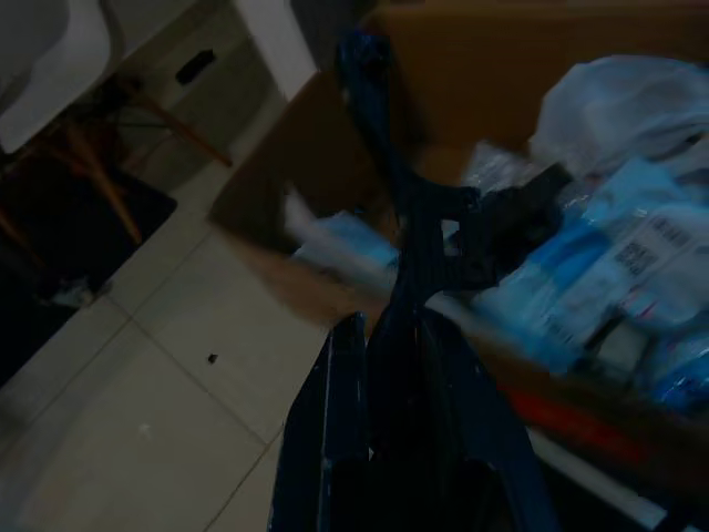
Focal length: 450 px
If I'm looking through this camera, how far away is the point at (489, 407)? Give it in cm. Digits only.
7.5
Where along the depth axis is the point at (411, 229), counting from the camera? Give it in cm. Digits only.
12.1
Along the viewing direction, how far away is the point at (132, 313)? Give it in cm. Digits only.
106.0
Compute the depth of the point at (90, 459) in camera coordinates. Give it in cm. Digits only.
86.2
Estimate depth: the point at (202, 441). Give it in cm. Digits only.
83.7
